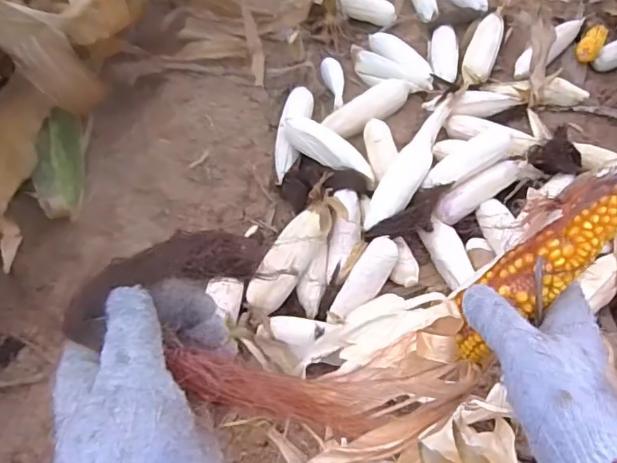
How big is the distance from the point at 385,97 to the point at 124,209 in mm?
507

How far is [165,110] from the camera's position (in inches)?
44.91

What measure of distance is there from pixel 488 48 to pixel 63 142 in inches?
33.32

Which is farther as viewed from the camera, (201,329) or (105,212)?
(105,212)

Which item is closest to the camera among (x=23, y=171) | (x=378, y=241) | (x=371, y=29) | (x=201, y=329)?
(x=201, y=329)

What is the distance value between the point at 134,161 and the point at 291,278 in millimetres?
406

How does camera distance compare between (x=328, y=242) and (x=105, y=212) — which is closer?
(x=328, y=242)

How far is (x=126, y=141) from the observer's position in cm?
116.0

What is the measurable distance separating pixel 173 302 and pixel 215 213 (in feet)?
2.243

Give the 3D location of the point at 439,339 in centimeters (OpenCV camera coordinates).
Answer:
(8.8, 7.2, 35.0)

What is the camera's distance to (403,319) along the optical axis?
0.368 m

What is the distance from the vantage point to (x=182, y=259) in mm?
340

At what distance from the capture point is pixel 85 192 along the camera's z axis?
3.623ft

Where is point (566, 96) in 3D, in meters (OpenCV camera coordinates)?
(0.533, -0.280, 1.073)

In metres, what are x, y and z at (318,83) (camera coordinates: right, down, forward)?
(0.034, -0.296, 1.166)

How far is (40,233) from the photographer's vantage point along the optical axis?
3.505 ft

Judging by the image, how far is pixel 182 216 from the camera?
1.017m

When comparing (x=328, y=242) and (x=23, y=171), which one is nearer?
(x=328, y=242)

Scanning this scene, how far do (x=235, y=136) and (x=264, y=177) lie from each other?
4.24 inches

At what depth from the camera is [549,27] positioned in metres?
1.130

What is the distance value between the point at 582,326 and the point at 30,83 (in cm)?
112.9

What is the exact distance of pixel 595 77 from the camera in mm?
1176

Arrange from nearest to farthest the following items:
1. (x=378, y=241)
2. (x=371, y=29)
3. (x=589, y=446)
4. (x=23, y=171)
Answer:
(x=589, y=446)
(x=378, y=241)
(x=23, y=171)
(x=371, y=29)
